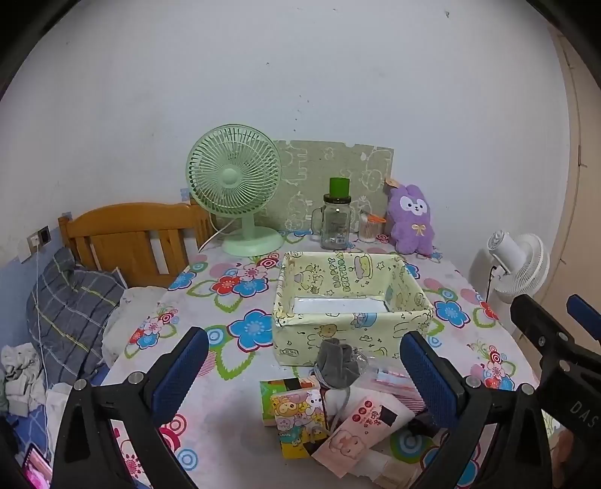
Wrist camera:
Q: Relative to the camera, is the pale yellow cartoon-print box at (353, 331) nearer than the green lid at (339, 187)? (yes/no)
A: Yes.
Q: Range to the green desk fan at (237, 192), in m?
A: 0.461
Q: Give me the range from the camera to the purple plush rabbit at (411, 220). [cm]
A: 58.5
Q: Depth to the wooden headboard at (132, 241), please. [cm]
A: 72.9
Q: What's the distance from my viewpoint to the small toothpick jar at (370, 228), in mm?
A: 643
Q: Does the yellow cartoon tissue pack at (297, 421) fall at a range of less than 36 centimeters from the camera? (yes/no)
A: Yes.
